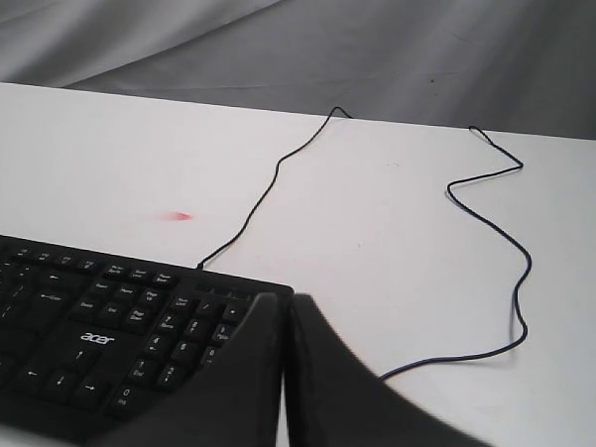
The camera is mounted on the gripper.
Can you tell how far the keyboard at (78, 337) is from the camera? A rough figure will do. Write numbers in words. thirty-two centimetres
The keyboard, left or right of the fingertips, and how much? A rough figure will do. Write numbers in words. thirteen centimetres to the left
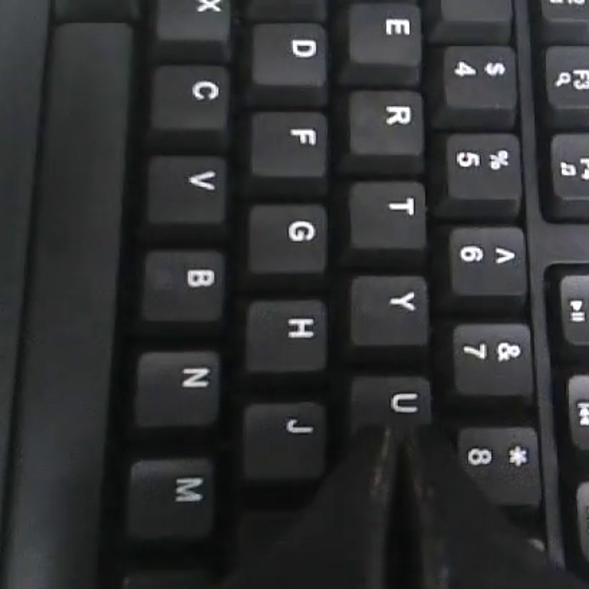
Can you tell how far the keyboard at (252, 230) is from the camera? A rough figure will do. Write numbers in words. thirteen centimetres
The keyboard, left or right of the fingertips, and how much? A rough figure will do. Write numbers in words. three centimetres to the left
